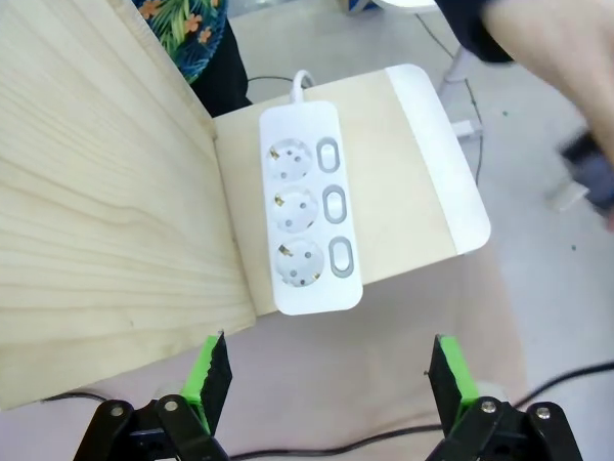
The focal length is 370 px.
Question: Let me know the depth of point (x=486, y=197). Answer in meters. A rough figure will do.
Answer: 1.28 m.

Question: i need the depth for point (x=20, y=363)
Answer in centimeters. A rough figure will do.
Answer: 6 cm.

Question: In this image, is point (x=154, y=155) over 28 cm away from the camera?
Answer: Nope.

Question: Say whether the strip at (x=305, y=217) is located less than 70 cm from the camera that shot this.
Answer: Yep.

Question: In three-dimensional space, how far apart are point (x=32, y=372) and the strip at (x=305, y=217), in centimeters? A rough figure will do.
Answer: 24 cm.

